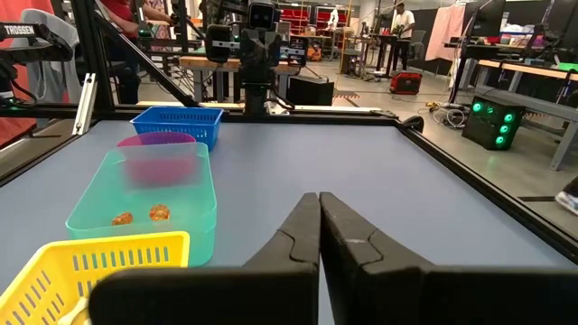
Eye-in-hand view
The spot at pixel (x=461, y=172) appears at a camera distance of 0.516m.
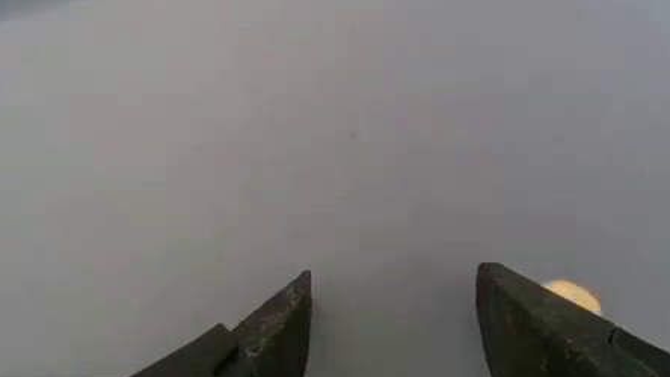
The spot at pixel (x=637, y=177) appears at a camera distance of 0.129m.
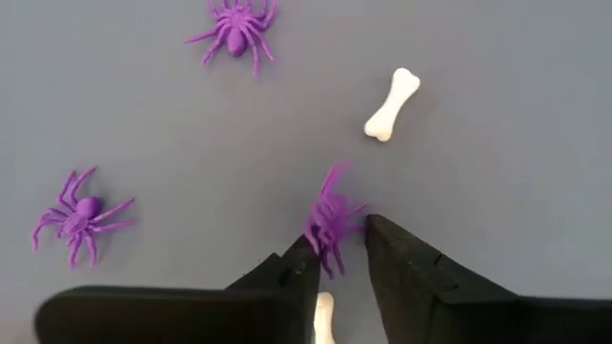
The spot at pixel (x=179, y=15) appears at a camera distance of 0.097m.
